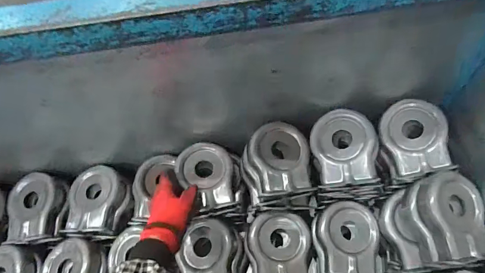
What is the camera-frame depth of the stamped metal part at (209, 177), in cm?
56.4
